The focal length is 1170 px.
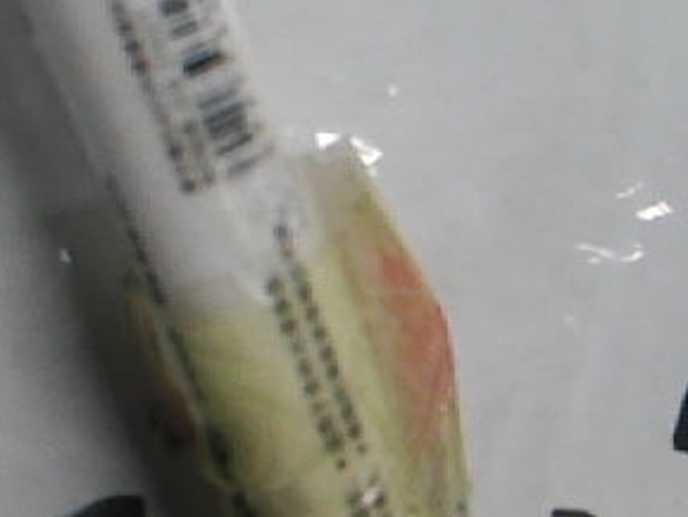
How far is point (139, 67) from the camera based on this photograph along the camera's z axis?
9.0cm

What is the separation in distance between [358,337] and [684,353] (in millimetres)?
61

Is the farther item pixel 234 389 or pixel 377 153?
pixel 377 153

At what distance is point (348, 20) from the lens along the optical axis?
4.82 inches

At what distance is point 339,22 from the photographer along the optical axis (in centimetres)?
12.2

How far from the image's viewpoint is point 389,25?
124mm

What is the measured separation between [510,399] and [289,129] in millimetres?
44

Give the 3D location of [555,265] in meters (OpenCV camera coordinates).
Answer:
(0.025, 0.001, 0.138)

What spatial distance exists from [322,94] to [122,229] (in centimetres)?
3.5

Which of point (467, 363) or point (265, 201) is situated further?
point (467, 363)

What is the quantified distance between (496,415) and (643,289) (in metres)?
0.024

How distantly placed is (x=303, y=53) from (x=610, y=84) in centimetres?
3.7

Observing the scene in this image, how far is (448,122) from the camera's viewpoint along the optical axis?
0.129m

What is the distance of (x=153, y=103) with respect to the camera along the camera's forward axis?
9.1cm

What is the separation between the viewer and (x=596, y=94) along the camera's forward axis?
0.443ft

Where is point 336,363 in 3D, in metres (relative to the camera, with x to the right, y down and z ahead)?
(-0.001, 0.009, 0.101)

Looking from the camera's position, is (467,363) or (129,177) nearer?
(129,177)

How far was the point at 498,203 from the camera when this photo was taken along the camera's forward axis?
13.4cm

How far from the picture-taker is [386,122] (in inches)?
4.99

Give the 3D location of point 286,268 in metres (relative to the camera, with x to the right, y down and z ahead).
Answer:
(-0.005, 0.001, 0.097)
